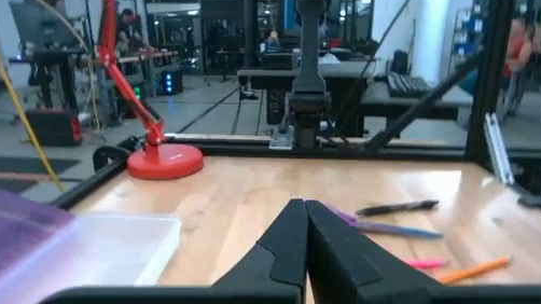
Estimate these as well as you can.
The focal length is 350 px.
Comparing the point at [54, 204] and the point at [57, 275], the more distant object is the point at [54, 204].
Along the camera's viewing axis, the point at [527, 225] is 48.0 centimeters out.
The camera sees the point at [96, 244] at a depth of 43.5 centimeters.
